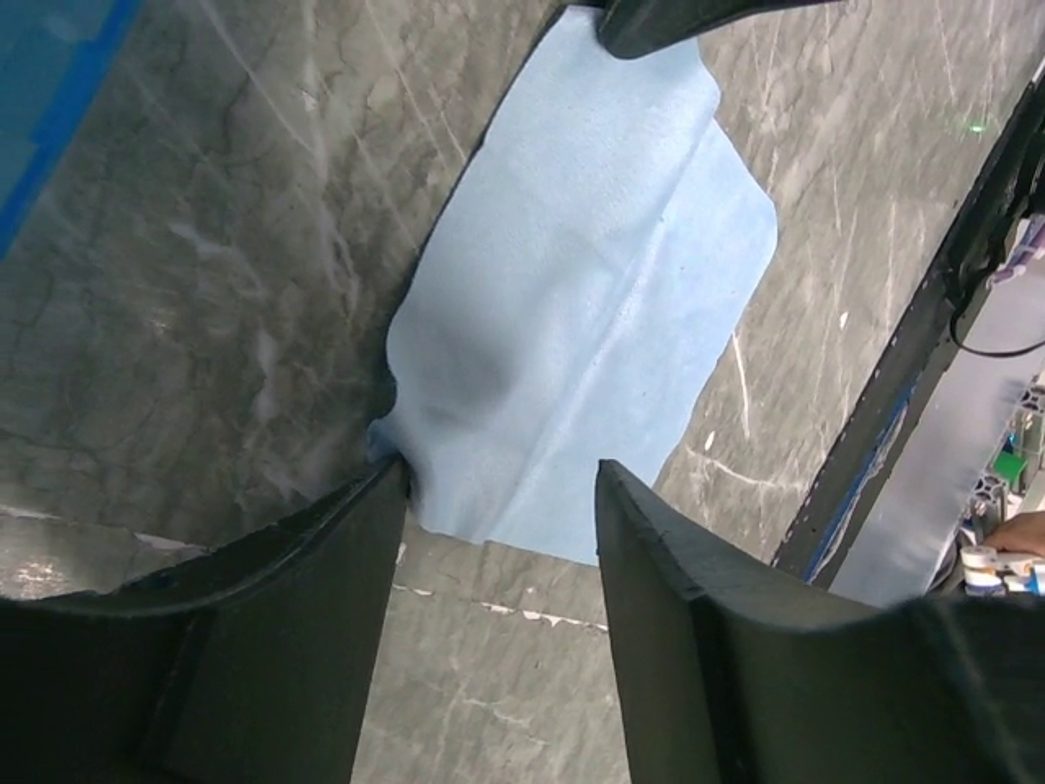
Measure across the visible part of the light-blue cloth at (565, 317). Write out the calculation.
True span ≈ 14.6 cm
Edge pixels: (457, 534), (698, 52)
Apparent span = √((698 - 457)² + (534 - 52)²) = 539 px
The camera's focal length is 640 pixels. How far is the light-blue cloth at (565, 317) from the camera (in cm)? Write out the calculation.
Distance from the camera = focal length × true span / apparent span = 640 × 14.6 / 539 = 17.3 cm
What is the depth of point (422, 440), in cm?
15.5
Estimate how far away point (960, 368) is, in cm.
47.8
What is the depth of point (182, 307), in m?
0.11
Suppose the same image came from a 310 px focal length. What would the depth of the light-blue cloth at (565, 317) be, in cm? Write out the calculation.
Distance from the camera = focal length × true span / apparent span = 310 × 14.6 / 539 = 8.4 cm
